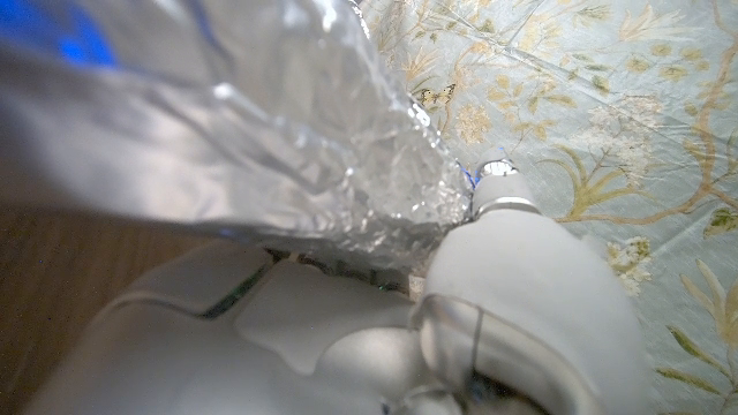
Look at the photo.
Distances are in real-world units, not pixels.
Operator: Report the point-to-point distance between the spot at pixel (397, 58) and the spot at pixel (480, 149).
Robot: Roughly 0.384 m.
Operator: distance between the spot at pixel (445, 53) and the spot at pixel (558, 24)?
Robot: About 0.235 m.
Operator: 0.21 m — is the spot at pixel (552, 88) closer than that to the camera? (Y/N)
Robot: N
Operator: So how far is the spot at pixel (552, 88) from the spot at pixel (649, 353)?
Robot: About 0.428 m, straight-line.
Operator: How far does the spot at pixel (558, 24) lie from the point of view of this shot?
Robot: 0.546 m from the camera.
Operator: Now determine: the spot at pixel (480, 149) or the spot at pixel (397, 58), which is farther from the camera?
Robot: the spot at pixel (397, 58)
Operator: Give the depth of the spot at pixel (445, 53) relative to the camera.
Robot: That's 0.645 m.
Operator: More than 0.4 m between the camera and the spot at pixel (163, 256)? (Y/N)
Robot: N
